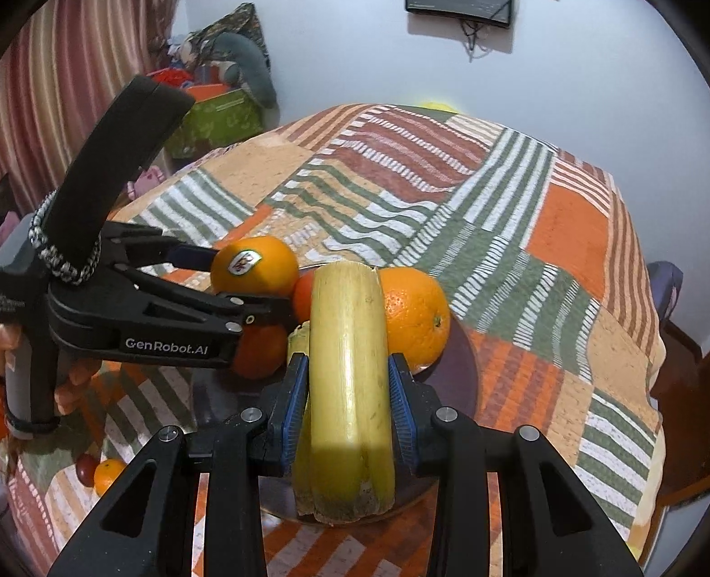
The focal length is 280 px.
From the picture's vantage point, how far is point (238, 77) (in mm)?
1050

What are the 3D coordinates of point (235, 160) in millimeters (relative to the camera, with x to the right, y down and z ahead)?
(-169, -184, 344)

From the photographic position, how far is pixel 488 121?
407 millimetres

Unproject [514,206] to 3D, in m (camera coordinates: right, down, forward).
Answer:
(0.202, -0.104, 0.301)

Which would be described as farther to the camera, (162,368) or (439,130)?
(439,130)

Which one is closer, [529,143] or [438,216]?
[438,216]

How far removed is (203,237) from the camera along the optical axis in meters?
0.29

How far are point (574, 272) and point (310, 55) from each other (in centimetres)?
141.9

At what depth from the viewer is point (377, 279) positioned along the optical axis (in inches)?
5.11

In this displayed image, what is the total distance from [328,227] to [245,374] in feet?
0.59

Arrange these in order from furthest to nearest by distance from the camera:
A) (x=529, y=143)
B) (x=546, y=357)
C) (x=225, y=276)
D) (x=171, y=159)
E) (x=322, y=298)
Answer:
(x=171, y=159)
(x=529, y=143)
(x=546, y=357)
(x=225, y=276)
(x=322, y=298)

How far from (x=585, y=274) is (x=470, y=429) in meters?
0.29

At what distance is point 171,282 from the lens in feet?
0.35

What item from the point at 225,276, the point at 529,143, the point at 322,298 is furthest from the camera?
the point at 529,143

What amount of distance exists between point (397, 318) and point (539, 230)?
0.832 feet

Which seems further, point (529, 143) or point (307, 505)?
point (529, 143)

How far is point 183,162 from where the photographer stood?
1230 mm

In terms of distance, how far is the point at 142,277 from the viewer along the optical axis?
0.10 m

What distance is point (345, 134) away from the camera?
1.214 feet

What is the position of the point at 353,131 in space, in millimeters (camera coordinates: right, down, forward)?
(-1, -232, 369)

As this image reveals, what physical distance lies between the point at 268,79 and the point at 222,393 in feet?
5.00

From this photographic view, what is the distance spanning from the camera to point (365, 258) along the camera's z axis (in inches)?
9.99

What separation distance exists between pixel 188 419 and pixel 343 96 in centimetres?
138.4
